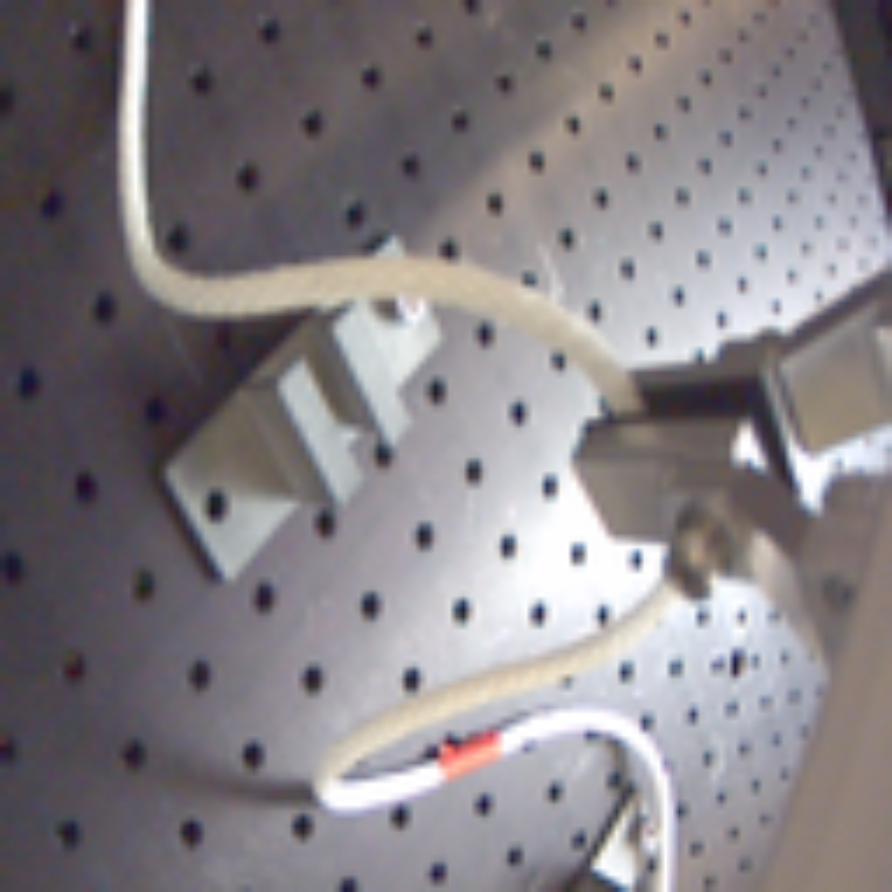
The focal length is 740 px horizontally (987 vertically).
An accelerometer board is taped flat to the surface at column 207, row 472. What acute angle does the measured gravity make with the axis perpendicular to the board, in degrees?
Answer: 1
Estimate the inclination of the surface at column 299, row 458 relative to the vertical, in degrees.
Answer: 3
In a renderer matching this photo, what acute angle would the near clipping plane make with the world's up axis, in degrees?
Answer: 54
